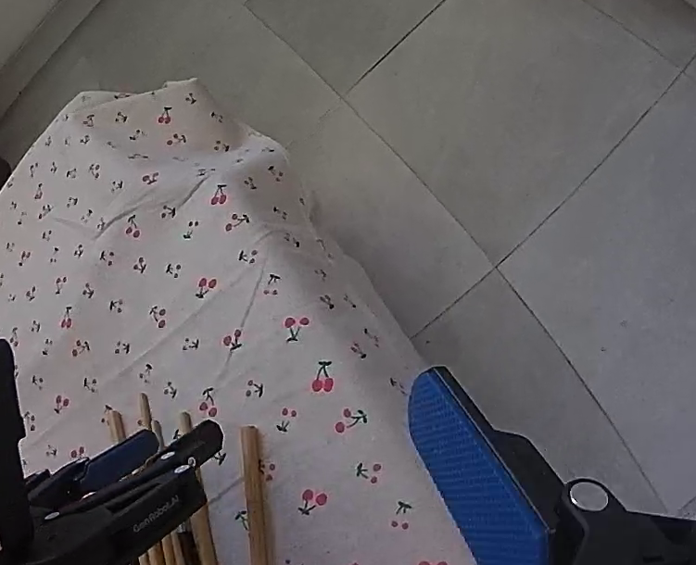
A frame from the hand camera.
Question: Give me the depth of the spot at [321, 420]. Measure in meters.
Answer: 0.297 m

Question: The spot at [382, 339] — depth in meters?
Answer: 0.344 m

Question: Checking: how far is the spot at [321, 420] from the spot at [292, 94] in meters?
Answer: 0.538 m

